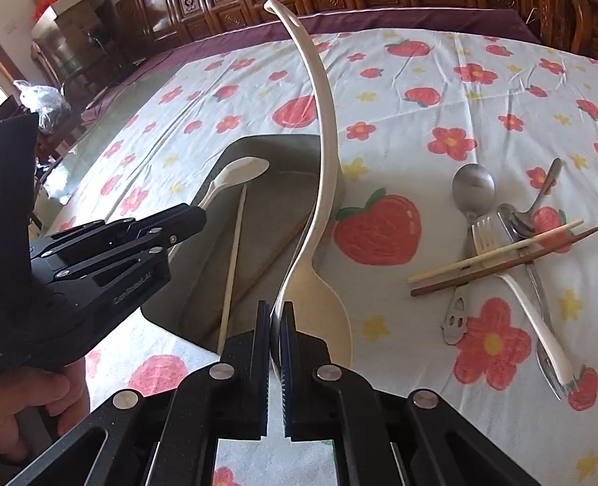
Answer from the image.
shallower of the spot at (110,153) and the spot at (117,182): spot at (117,182)
shallower of the spot at (464,249) and the spot at (151,45): spot at (464,249)
shallower of the spot at (358,219) and the spot at (446,297): spot at (446,297)
the spot at (523,324) distance to camera (centimetres): 18.2
d(the spot at (117,182), the spot at (110,153)) (centimetres): 14.3
